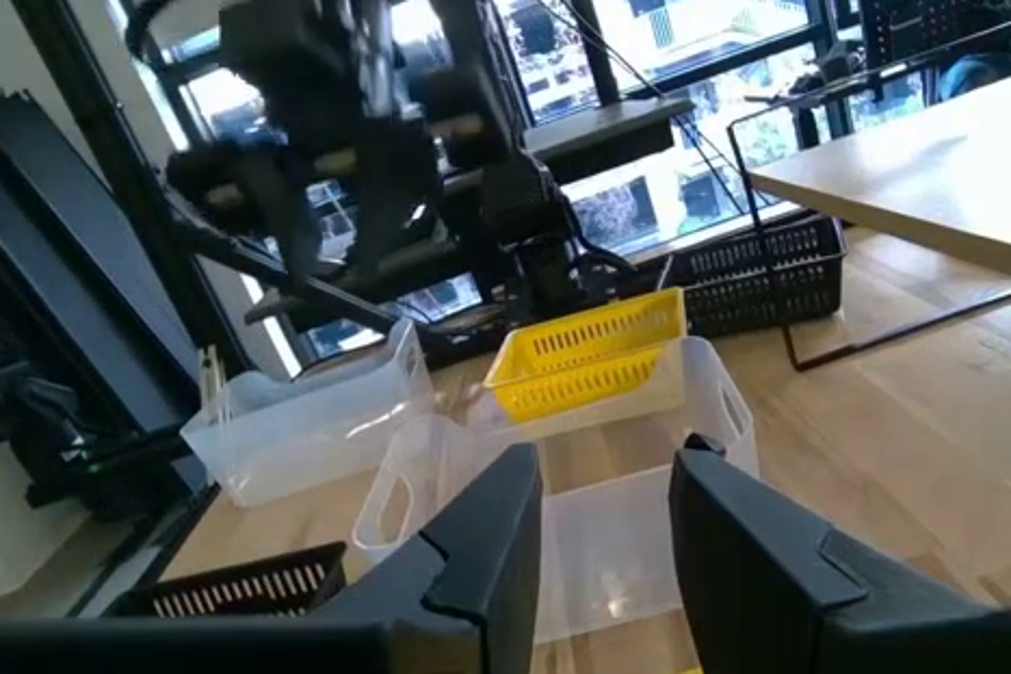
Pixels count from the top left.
To remove the black basket @ (734, 304) from the shot by discarding one half, left or right, which half goes? Right
Would a gripper nudging the black basket @ (734, 304) straight to the image's vertical midline push it right or left? Left
